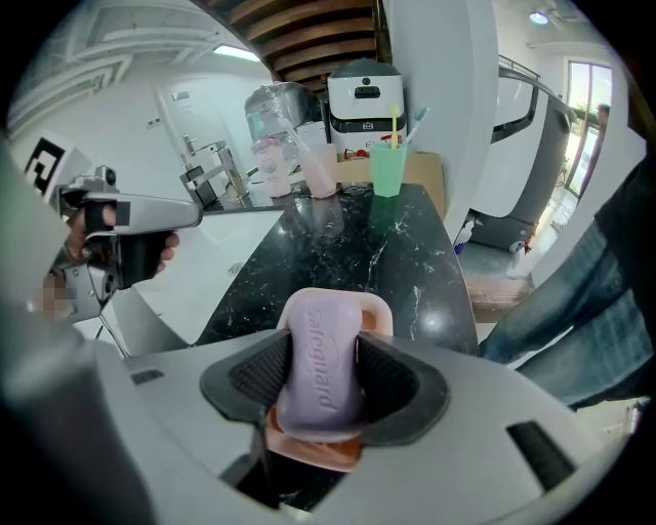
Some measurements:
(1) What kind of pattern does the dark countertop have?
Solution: White marble-like veins and specks
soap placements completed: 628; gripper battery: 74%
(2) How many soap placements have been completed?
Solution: 628 soap placements have been completed.
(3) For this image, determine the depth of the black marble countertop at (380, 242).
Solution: 203 mm
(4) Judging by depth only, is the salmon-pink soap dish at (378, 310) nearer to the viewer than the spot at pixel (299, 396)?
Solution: No
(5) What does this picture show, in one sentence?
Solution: A gripper holds a purple bar of soap over a pinkish dish on a dark countertop, with toothbrush cups behind it and a person's jeans-clad leg at the right.
